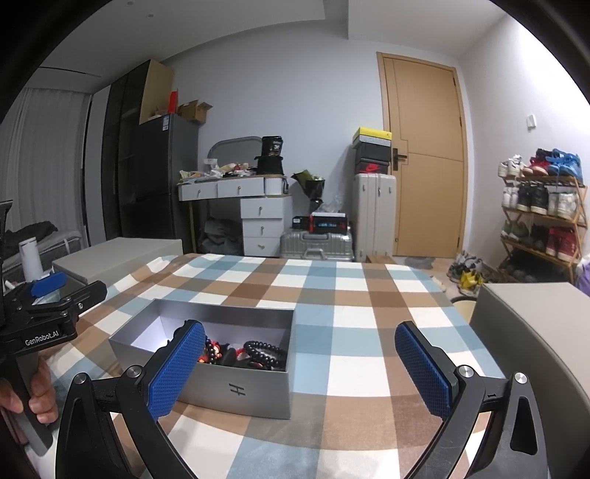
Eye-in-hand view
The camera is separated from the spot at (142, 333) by 20.6 centimetres.
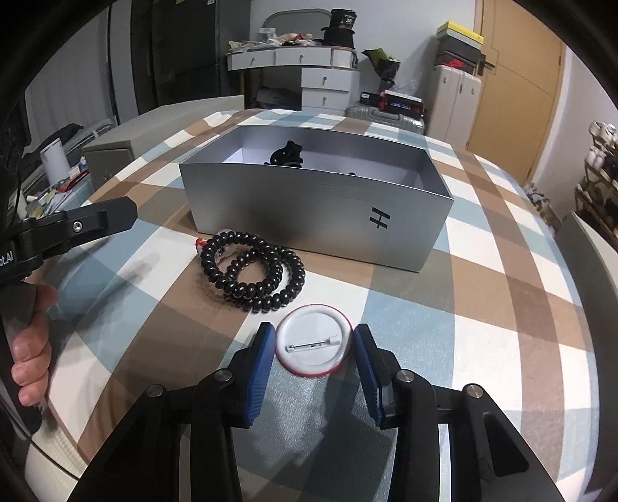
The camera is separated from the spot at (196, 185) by 14.5 centimetres.
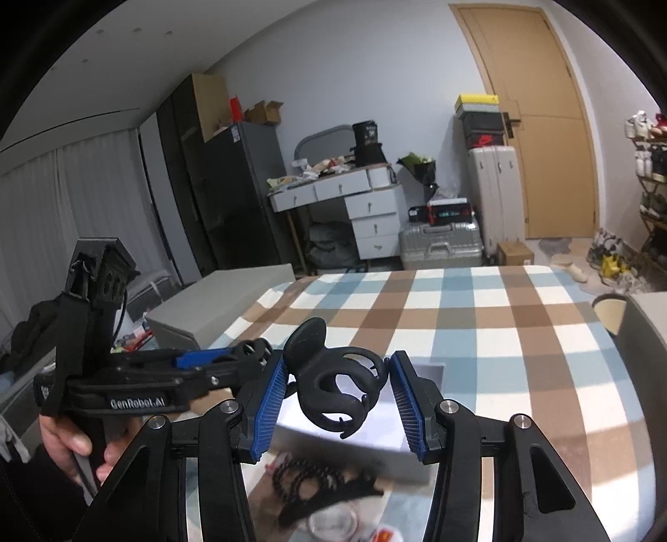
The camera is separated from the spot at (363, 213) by 165.2 centimetres.
